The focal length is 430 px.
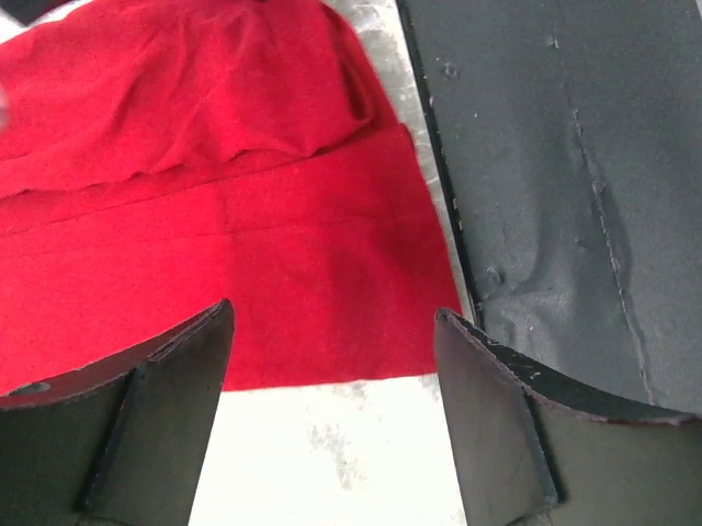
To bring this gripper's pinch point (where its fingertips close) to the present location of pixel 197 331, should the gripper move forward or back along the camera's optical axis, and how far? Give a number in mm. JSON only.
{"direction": "back", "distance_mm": 33}

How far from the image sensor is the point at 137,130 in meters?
0.258

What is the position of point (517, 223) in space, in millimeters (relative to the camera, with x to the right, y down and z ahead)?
(79, -20, 203)

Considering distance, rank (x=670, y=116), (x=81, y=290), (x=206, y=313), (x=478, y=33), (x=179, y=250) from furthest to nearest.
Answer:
1. (x=81, y=290)
2. (x=179, y=250)
3. (x=478, y=33)
4. (x=670, y=116)
5. (x=206, y=313)

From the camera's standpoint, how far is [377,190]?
0.222 meters

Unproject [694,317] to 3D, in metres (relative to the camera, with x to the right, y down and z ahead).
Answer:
(0.148, 0.022, 0.182)

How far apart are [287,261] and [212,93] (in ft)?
0.340

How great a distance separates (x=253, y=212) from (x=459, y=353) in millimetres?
159

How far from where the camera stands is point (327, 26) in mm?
218

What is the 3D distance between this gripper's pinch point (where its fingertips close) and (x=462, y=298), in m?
0.088

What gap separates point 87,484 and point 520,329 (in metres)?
0.183

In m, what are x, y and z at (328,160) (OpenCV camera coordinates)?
(-0.011, -0.056, 0.228)

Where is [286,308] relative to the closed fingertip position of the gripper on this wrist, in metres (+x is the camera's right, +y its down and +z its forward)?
(-0.029, 0.006, 0.088)

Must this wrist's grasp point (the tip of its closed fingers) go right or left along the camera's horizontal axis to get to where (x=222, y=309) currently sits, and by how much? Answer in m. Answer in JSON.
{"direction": "left", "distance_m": 0.035}

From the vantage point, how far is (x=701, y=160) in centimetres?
18.0

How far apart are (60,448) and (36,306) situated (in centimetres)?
28.1

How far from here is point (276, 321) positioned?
0.783ft

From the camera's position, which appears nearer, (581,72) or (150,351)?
(150,351)

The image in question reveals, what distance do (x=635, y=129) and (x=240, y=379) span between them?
0.766 feet

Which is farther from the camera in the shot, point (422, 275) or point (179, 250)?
point (179, 250)

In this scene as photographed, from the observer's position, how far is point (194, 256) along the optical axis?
253 mm

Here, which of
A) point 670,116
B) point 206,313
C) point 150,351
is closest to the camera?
point 150,351

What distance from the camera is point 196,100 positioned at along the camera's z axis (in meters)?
0.246

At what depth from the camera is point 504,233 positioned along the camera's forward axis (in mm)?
205

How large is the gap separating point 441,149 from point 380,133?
33 millimetres

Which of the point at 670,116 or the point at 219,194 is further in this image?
the point at 219,194

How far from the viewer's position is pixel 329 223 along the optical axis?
0.229m
